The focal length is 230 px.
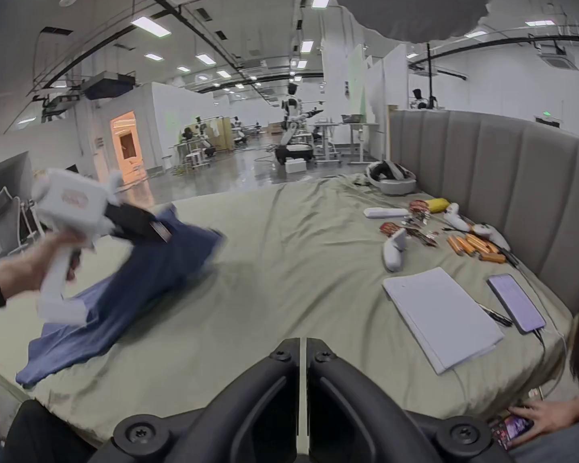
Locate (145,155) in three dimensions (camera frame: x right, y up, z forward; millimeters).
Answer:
(-4447, 2395, 5980)

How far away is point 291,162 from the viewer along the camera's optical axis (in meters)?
3.581

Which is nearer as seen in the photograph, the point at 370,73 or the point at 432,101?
the point at 432,101

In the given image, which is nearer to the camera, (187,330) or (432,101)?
(187,330)

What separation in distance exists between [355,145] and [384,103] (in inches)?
74.47

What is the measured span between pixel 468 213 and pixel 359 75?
3.801 m

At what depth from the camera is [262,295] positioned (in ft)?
1.425

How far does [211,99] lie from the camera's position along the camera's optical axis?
20.907 feet

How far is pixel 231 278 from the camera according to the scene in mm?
493

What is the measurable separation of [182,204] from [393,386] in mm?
1150

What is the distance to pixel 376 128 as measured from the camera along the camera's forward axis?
11.602 feet

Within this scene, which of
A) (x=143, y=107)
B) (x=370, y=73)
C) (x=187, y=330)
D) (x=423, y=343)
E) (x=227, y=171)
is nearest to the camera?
(x=423, y=343)

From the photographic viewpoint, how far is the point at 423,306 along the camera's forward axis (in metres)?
0.343

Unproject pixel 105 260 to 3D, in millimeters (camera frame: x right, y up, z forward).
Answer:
(-662, -91, 649)

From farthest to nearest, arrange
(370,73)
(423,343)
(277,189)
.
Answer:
(370,73) → (277,189) → (423,343)

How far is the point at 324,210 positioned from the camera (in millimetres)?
776

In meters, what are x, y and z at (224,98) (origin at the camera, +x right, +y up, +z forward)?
(-2.089, 4.229, 6.374)

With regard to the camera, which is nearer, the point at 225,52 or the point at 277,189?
the point at 277,189

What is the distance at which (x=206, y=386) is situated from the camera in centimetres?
26.6

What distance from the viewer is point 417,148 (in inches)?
32.60

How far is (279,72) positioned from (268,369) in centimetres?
806.4

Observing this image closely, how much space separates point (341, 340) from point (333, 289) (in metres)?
0.122

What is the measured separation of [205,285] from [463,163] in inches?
32.29
